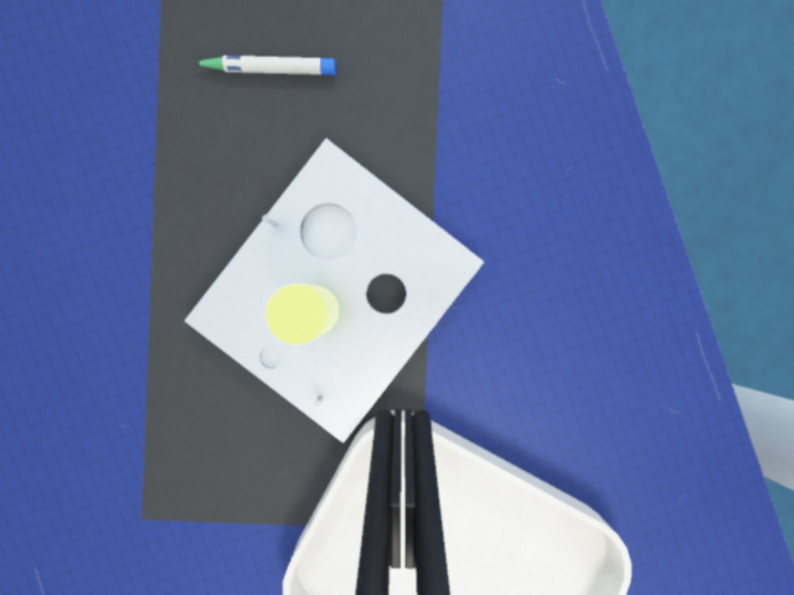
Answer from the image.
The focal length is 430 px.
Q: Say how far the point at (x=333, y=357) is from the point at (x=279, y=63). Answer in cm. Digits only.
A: 22.0
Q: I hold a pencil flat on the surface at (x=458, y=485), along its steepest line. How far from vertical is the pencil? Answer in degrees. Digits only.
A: 90
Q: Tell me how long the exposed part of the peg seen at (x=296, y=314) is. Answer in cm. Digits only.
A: 5.8
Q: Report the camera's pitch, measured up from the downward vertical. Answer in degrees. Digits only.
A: 1
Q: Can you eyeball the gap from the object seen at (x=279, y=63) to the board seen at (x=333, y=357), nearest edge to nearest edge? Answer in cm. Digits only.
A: 5.1
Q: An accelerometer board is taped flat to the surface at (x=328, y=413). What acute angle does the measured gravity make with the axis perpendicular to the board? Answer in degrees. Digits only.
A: 0
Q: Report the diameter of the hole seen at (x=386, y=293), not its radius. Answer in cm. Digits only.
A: 3.0
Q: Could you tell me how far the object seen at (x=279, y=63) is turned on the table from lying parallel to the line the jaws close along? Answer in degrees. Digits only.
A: 1
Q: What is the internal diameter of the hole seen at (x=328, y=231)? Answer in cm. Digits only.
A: 4.2
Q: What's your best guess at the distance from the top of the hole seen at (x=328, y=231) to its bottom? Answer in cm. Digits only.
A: 1.0
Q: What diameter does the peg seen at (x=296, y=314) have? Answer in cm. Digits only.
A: 3.7
